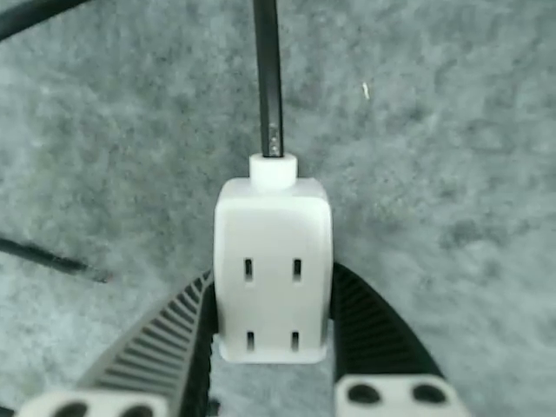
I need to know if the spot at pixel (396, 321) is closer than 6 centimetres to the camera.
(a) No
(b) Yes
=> a
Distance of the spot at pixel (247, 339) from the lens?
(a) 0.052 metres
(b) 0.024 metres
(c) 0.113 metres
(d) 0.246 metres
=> c
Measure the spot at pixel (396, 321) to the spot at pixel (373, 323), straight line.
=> 0.006 metres.
